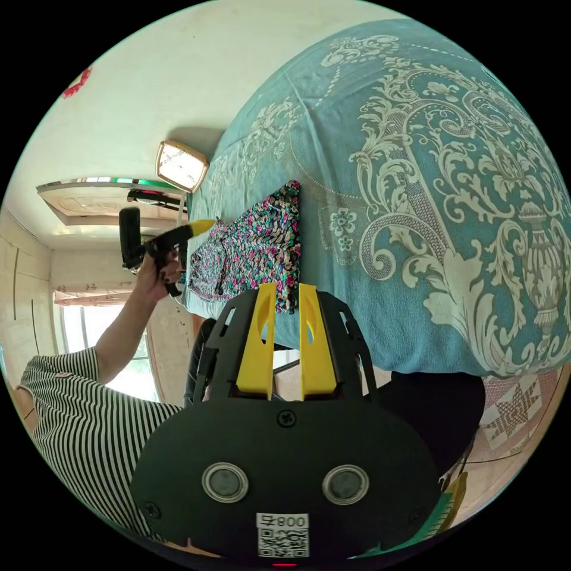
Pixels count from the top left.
estimated depth of the point at [247, 238] - 368 mm
distance from camera to the point at [297, 273] - 245 mm
the point at [314, 242] range from camera - 233 mm
the point at [150, 278] distance from lens - 265 mm
